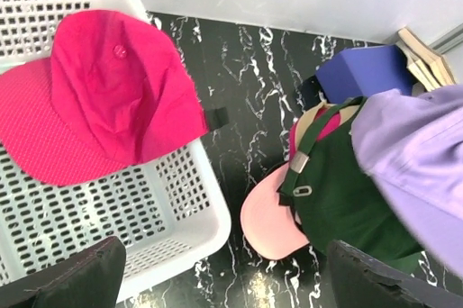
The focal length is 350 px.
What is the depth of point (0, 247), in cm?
38.1
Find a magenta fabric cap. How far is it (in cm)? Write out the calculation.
Pixel: (91, 111)
Edges: (1, 141), (178, 55)
Apparent size = sqrt((178 - 1)^2 + (141 - 55)^2) = 197 px
Physical size ≈ 21.9 cm
Distance = focal length * physical size / apparent size = 350 * 21.9 / 197 = 38.9 cm
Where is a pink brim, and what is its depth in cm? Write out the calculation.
Pixel: (37, 139)
Edges: (4, 74), (84, 181)
Apparent size = sqrt((84 - 4)^2 + (181 - 74)^2) = 134 px
Physical size ≈ 15.7 cm
Distance = focal length * physical size / apparent size = 350 * 15.7 / 134 = 41.0 cm
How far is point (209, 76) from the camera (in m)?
0.56
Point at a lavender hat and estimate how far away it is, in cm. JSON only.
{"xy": [438, 149], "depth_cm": 28.0}
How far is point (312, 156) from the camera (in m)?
0.39
